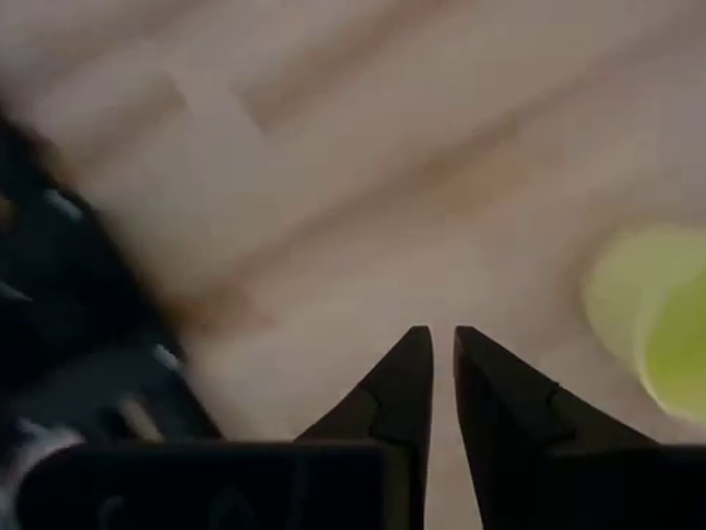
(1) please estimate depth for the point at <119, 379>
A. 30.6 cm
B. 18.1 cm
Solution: A.
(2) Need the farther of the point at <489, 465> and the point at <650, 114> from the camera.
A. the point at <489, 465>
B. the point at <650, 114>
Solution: B.
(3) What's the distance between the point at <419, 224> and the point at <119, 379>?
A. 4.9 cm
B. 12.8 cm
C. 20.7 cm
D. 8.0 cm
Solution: C.
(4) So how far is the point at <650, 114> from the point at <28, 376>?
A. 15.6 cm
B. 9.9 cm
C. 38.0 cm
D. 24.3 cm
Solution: C.
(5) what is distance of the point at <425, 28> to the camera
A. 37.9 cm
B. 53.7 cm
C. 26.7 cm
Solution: C.
